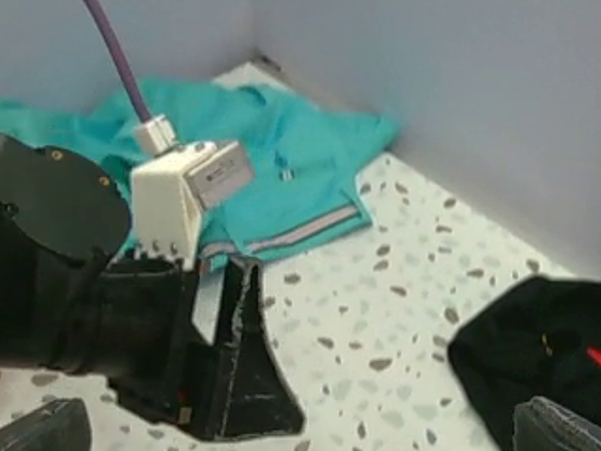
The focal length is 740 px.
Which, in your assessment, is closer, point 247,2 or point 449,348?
point 449,348

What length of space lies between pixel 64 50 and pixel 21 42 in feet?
0.19

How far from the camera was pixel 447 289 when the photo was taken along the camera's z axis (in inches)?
31.54

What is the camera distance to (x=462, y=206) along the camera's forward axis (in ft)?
2.94

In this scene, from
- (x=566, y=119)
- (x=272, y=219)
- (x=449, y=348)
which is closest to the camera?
(x=449, y=348)

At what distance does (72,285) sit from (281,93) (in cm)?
67.8

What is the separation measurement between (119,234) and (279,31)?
2.631ft

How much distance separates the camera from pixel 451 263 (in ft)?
2.72

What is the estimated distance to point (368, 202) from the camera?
2.937 ft

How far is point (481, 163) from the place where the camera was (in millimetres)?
891

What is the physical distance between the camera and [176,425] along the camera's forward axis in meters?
0.38

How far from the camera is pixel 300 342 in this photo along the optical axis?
0.74 m

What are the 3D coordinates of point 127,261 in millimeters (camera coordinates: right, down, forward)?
(-95, 20, 408)

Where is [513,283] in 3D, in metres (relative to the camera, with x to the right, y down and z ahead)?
(0.234, 0.065, 0.812)

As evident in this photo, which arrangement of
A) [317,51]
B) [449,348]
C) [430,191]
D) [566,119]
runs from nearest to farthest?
[449,348] → [566,119] → [430,191] → [317,51]

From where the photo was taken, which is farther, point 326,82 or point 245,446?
point 326,82

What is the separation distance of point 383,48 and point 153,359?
646 mm

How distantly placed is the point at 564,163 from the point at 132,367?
0.58 m

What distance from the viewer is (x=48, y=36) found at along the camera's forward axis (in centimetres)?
88.9

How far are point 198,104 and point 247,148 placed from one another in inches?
3.39

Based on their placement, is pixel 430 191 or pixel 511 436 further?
pixel 430 191

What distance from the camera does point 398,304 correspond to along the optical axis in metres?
0.78

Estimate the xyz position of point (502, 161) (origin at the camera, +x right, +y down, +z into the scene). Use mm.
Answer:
(232, -72, 867)
